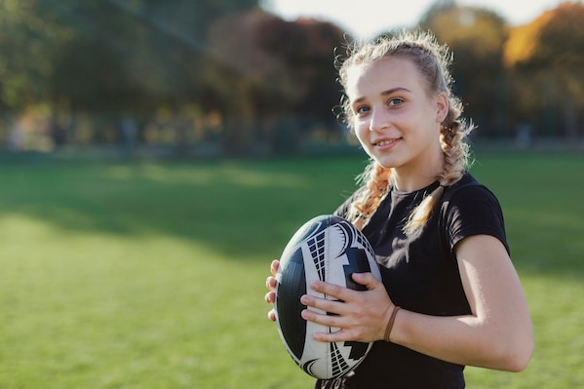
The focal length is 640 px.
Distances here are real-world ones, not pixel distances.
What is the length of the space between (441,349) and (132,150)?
4198 centimetres

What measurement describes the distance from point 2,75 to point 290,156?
57.4ft

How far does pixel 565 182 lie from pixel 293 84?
25.4 m

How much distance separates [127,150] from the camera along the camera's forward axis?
42.4m

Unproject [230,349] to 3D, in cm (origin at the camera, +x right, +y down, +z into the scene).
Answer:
(-49, 124, 511)

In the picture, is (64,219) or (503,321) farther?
(64,219)

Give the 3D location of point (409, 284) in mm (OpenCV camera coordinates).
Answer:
(387, 294, 2095)

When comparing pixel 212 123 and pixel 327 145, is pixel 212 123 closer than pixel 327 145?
No

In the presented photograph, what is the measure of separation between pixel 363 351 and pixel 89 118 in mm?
45573

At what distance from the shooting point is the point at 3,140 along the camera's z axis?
1834 inches

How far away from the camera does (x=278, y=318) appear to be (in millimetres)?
2366

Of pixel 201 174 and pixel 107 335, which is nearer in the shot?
pixel 107 335

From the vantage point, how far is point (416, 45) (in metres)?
2.18

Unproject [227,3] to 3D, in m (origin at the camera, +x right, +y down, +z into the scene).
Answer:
(-3.99, -11.86, 39.65)

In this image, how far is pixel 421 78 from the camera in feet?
6.94

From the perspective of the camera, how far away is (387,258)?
7.38ft

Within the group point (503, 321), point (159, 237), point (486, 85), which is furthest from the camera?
point (486, 85)

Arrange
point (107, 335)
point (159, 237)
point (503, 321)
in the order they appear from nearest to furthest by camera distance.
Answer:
1. point (503, 321)
2. point (107, 335)
3. point (159, 237)

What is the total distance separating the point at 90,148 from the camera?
47176mm

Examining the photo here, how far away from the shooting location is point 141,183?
21.0 m

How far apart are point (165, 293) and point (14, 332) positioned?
1.72 m

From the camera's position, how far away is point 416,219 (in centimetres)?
207

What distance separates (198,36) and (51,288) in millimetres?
33099
